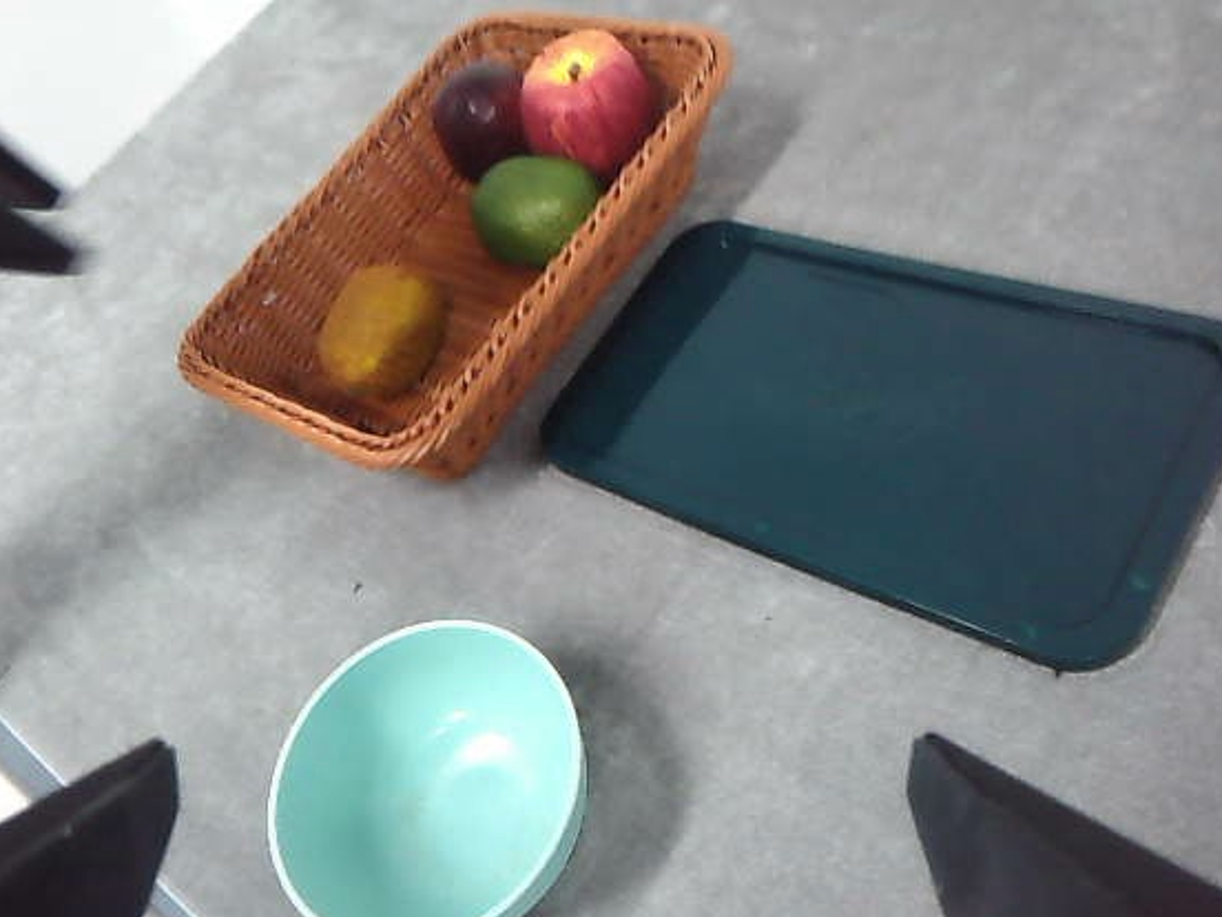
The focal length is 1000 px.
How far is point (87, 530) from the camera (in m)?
0.573
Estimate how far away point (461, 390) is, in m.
0.443
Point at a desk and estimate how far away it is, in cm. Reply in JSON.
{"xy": [85, 534], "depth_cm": 57.1}
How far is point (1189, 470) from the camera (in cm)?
37.2
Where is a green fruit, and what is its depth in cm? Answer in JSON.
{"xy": [530, 204], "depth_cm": 49.9}
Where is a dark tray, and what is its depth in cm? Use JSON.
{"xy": [902, 433], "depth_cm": 42.4}
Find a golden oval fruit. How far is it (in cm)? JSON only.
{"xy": [381, 331], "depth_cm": 49.3}
